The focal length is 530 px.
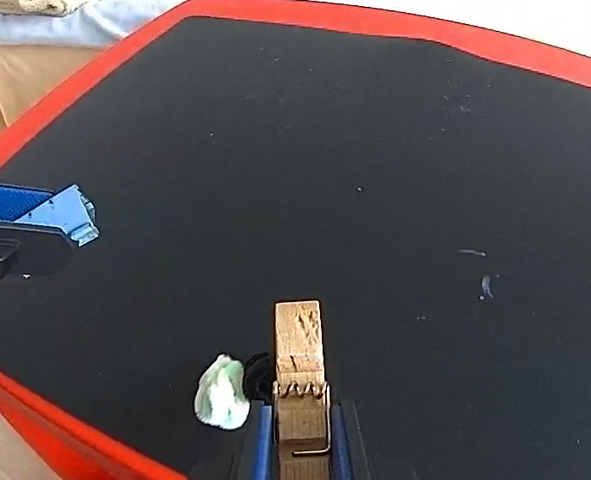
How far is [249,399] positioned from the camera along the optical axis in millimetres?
226

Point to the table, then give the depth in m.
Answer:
(469, 179), 0.341 m

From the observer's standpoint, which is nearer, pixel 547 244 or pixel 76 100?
pixel 547 244

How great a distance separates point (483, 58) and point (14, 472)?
0.832 meters

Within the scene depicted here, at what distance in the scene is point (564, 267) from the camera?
0.927ft

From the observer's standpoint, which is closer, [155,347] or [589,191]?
[155,347]

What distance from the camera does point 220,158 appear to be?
373 millimetres

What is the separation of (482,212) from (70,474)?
22.99 inches

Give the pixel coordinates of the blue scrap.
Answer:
(77, 223)

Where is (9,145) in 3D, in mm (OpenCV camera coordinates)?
(-255, -89, 421)

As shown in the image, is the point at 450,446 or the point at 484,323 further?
the point at 484,323

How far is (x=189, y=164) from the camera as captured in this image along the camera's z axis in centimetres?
37.1

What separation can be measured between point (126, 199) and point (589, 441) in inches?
12.44

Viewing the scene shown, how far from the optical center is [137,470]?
0.716ft

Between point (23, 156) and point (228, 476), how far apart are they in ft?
1.327

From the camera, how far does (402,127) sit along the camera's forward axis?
386 mm

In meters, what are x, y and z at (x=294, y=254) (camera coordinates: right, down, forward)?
(0.000, 0.008, 0.304)

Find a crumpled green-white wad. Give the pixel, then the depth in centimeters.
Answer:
[222,393], 22.4 centimeters

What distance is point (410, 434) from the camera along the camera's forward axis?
0.222 metres

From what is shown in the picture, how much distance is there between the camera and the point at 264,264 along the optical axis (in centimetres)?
30.0
